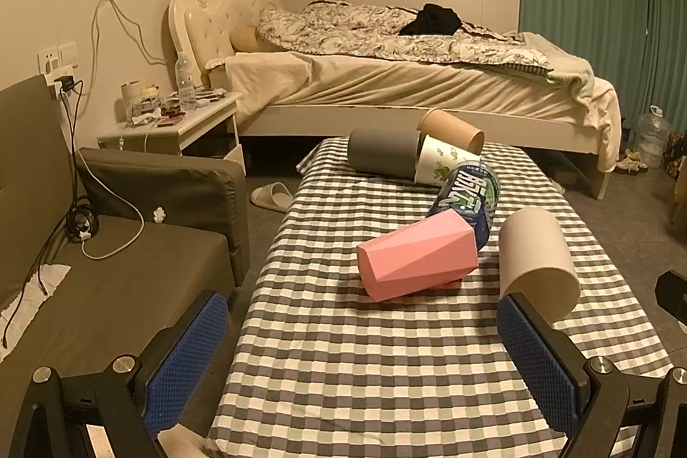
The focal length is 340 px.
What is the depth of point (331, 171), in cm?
49.3
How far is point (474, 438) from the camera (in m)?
0.169
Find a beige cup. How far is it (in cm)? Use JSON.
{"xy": [537, 268], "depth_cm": 22.2}
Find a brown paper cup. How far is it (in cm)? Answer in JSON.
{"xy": [438, 123], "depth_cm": 49.4}
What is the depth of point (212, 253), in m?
0.662
